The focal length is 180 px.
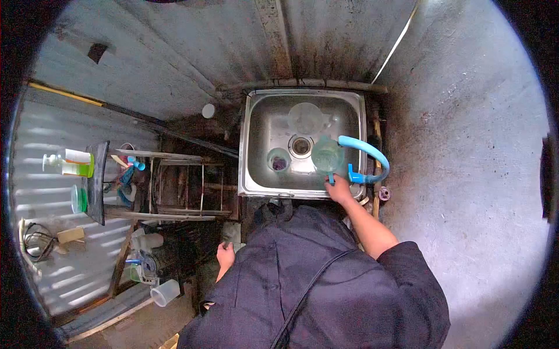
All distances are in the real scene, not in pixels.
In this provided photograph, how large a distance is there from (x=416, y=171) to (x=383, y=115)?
0.301 metres

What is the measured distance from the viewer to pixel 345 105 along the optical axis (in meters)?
0.665

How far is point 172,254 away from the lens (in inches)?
31.78

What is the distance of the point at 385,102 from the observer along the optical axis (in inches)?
22.37

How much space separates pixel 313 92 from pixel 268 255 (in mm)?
625

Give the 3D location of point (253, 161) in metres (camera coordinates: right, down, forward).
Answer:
(-0.123, -0.077, 0.809)

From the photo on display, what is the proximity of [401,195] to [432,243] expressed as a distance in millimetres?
234

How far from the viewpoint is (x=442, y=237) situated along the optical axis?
0.257m

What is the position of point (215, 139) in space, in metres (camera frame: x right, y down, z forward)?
(-0.460, -0.274, 1.199)

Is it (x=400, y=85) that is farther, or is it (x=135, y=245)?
(x=135, y=245)

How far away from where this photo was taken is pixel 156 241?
82.0 centimetres

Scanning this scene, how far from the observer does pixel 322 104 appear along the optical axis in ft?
2.278

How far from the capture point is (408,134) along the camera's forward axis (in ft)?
1.455

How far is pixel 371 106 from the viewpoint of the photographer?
60.9cm

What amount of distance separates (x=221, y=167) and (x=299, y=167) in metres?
0.711

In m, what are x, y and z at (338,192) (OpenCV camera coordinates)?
(0.185, 0.045, 0.550)

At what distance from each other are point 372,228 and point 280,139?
1.752ft

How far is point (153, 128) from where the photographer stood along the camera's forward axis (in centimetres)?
109.2

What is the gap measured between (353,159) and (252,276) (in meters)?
0.551
